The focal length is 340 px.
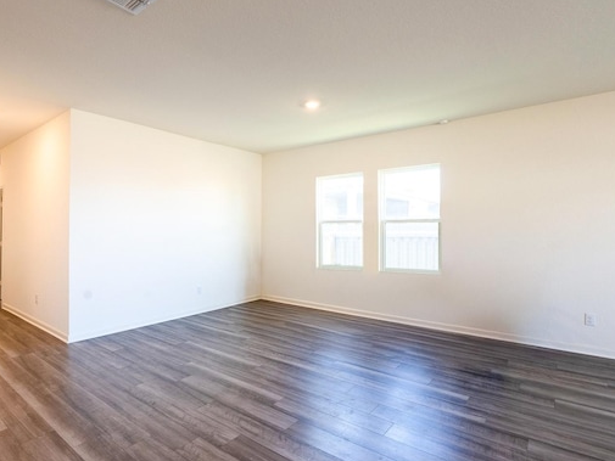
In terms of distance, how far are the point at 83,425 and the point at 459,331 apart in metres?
4.05

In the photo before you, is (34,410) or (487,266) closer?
(34,410)

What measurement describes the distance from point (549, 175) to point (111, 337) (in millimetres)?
5446

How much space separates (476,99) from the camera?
146 inches

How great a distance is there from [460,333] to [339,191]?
275 centimetres

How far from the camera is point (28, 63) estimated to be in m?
2.80

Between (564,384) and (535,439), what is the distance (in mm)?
1087

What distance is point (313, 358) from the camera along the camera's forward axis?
351 centimetres

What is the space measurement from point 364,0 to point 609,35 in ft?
6.23

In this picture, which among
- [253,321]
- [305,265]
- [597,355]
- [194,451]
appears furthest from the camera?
[305,265]

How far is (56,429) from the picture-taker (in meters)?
2.19

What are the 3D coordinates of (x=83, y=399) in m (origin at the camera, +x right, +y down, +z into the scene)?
(-1.74, 1.31, 2.60)

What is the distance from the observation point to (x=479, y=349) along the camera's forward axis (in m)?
3.78

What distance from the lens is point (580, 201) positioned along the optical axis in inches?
147

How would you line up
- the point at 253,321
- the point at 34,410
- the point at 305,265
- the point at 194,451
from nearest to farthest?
the point at 194,451 < the point at 34,410 < the point at 253,321 < the point at 305,265

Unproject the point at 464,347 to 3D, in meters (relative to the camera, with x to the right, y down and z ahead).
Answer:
(1.75, 1.31, 3.86)

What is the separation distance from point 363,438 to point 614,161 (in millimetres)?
3737

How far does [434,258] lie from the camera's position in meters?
4.68

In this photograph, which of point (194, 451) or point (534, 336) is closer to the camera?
point (194, 451)

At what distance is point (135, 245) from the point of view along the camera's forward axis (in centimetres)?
450

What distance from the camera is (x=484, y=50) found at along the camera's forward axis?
8.88 ft

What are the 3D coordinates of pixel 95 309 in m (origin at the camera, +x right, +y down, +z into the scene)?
(-2.58, 0.96, 4.08)

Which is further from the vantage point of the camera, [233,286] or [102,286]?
[233,286]
